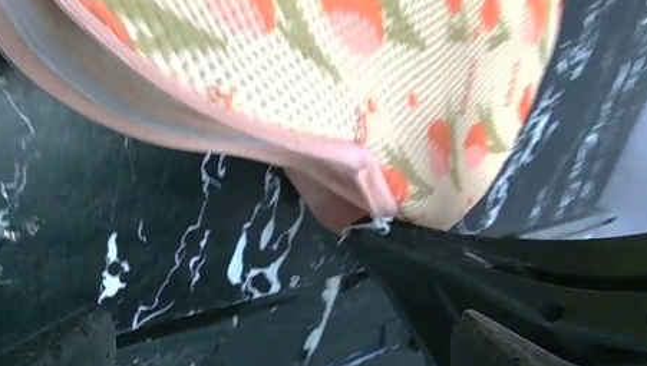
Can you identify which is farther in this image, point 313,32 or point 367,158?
point 367,158

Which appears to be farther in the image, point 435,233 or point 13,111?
point 435,233

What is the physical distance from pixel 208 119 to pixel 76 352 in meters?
0.059

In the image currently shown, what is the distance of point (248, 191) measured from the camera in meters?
0.260

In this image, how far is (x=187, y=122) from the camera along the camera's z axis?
147 mm

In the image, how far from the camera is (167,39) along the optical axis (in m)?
0.132

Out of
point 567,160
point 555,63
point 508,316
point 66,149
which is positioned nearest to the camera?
point 66,149

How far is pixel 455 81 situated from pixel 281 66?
10.5 cm

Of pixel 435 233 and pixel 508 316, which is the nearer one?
pixel 508 316

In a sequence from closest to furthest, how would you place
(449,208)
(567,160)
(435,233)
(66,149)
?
(66,149) → (435,233) → (449,208) → (567,160)

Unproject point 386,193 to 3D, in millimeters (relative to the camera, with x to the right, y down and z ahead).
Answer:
(21, 4, 217)

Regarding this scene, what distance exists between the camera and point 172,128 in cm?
15.2

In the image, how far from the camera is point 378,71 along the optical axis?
200mm

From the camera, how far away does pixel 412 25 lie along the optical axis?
0.698ft

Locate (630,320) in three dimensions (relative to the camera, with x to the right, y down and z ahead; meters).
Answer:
(0.098, 0.044, 0.199)

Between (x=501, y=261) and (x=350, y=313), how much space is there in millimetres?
158

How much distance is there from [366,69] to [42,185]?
10.6cm

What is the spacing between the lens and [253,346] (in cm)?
31.2

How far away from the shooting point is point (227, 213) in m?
0.256

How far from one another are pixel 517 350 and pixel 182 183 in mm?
152

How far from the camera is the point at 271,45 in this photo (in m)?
0.156

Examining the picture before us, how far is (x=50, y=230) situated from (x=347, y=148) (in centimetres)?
9.9

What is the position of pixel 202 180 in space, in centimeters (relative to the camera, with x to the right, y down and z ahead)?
(-4.7, -0.1, 23.8)
